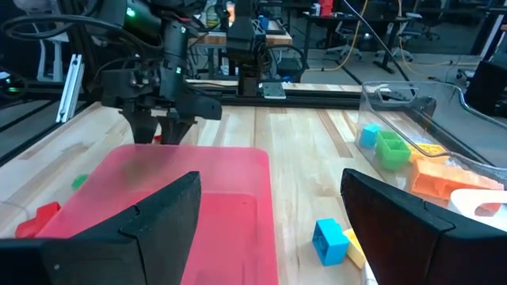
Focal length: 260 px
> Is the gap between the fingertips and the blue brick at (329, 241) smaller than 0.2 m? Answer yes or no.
yes
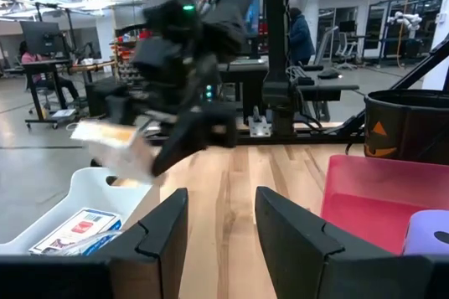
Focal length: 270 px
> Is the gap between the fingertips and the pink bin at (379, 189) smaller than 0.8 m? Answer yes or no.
yes
